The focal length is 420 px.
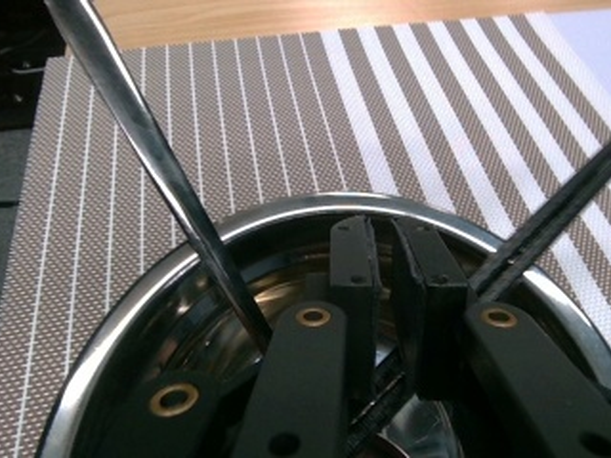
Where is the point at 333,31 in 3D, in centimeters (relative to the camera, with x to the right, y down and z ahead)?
(1.7, -12.0, 25.0)

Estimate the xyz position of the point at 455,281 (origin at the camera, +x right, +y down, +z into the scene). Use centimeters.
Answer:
(2.7, 1.0, 7.4)

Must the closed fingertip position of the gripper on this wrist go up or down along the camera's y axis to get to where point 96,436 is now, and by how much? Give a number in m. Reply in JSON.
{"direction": "down", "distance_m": 0.040}

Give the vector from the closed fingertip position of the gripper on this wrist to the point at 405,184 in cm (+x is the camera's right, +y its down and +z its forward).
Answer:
(2.7, -2.9, 7.9)

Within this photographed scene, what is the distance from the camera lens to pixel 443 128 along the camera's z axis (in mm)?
208

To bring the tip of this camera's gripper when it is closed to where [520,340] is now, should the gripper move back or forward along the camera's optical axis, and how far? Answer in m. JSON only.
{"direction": "back", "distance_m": 0.051}

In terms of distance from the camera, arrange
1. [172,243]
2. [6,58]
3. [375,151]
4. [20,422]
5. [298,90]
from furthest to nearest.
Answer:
[6,58] > [298,90] > [375,151] > [172,243] > [20,422]

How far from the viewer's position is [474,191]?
0.613ft

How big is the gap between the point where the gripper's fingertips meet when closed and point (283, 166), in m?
0.098

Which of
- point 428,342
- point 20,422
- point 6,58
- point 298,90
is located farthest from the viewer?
point 6,58

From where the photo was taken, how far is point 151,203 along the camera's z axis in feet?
0.624

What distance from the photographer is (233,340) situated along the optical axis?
11.6 cm

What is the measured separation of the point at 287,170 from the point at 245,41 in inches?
3.95

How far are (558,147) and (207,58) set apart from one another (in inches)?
7.71

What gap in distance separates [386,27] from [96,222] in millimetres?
196

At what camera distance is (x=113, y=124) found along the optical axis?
0.215 m

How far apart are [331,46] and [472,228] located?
0.590 feet

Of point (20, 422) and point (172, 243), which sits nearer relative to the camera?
point (20, 422)

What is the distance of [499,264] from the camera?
92 millimetres

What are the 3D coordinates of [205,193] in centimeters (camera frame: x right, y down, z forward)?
(-4.5, -1.6, 19.2)

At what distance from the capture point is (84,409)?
0.098 meters

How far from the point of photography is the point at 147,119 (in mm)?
113

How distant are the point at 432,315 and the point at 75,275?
0.152 metres

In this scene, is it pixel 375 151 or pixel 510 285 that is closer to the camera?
pixel 510 285

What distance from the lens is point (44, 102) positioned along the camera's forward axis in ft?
0.737

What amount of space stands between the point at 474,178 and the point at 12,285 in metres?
0.201
